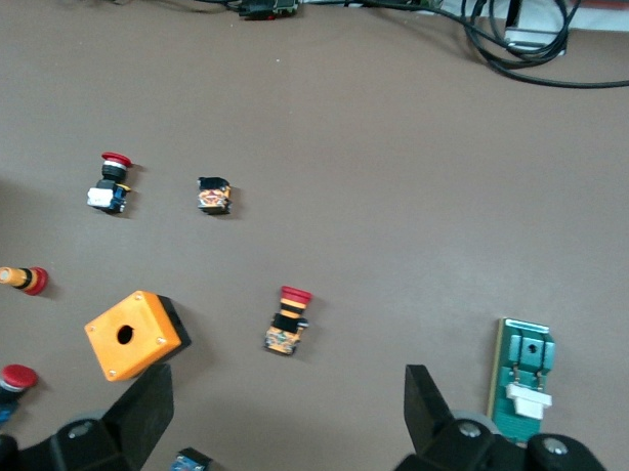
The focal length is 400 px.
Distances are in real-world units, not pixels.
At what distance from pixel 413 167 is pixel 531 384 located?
27.8 centimetres

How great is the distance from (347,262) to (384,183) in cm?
11.2

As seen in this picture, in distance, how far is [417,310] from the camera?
456 mm

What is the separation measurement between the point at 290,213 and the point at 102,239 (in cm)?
26.7

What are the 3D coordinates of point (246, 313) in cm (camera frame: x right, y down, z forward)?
(-8.4, 9.7, 48.9)

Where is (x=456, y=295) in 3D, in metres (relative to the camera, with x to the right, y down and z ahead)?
(0.164, 0.069, 0.454)

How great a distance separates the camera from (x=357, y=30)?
22.64 inches

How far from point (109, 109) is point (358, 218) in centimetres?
42.3

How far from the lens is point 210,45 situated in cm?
61.2

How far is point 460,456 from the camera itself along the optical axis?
0.092 m

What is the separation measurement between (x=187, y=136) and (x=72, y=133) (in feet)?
0.634

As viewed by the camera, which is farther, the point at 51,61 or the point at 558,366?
the point at 51,61

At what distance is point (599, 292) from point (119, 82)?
71.6 cm

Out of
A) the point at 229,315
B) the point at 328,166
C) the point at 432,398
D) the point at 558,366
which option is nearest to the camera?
the point at 432,398

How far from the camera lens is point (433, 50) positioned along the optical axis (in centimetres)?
54.5

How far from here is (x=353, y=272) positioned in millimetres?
481

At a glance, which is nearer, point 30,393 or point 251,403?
point 251,403

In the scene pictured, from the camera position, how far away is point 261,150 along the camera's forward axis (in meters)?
0.548

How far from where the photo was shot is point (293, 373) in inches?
18.13

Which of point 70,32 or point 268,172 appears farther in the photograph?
point 70,32

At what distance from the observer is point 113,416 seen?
11.5cm

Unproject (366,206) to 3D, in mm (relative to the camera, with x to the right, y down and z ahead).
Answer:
(65, -37, 501)

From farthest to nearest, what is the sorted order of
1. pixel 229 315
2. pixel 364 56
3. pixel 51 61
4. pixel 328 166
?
pixel 51 61 > pixel 364 56 > pixel 328 166 > pixel 229 315
